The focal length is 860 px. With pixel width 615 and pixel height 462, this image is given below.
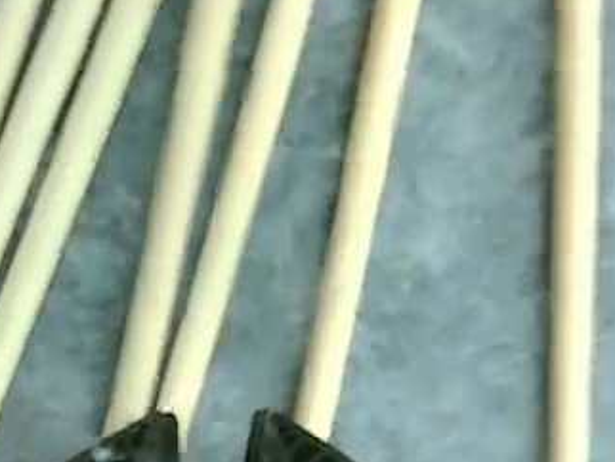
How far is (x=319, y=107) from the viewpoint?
0.13 metres

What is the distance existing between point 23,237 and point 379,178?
56 millimetres

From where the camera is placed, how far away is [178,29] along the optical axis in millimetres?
129

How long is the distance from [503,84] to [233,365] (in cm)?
6.0

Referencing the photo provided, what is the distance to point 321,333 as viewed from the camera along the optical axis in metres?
0.14

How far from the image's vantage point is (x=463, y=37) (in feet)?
0.43

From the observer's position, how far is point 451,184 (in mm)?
136

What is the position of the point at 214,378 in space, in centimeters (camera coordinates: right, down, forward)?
(-1.5, 2.4, 13.8)

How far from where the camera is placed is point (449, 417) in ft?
0.47

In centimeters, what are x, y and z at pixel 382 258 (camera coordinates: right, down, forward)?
(1.2, 0.4, 13.7)

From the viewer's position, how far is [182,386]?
0.442 feet

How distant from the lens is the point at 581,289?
13.9 centimetres

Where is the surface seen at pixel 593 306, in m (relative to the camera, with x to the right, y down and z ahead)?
(0.045, 0.012, 0.142)

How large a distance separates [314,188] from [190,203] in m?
0.02

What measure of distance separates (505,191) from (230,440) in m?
0.06

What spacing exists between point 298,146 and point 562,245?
4.4cm

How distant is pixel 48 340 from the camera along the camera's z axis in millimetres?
134

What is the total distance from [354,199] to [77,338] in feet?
0.16
